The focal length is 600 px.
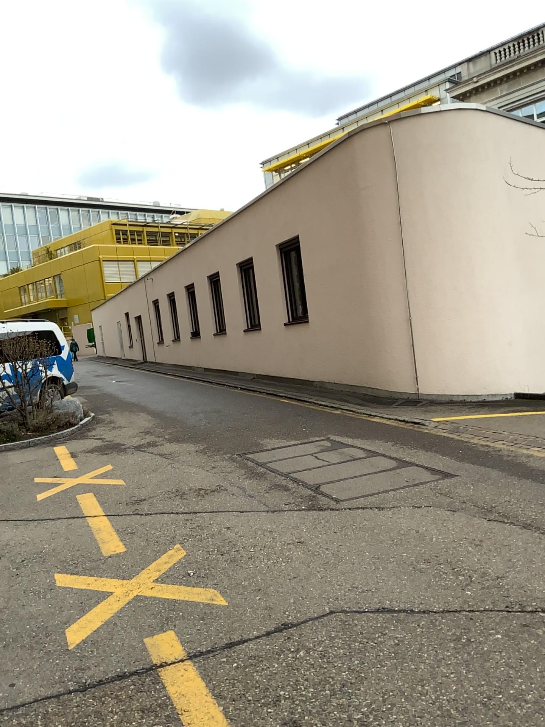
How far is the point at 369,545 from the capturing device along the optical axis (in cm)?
374

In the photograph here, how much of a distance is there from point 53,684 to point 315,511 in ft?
7.64

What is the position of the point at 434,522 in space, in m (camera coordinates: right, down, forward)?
(1.09, 1.11, 4.02)

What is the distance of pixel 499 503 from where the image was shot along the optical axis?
429cm

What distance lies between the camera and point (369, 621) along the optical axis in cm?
281

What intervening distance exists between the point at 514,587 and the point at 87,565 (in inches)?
98.4

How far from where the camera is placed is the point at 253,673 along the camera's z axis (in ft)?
8.13

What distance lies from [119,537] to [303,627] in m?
1.87

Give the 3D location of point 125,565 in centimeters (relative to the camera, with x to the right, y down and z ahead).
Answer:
(-91, 131, 376)

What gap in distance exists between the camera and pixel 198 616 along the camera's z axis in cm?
301

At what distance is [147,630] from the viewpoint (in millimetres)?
2912

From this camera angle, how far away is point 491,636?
2.62 m

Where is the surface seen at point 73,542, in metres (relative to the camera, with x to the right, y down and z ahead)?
(-1.36, 1.29, 4.16)

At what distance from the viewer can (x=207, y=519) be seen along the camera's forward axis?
4.45 meters

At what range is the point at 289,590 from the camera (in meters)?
3.21
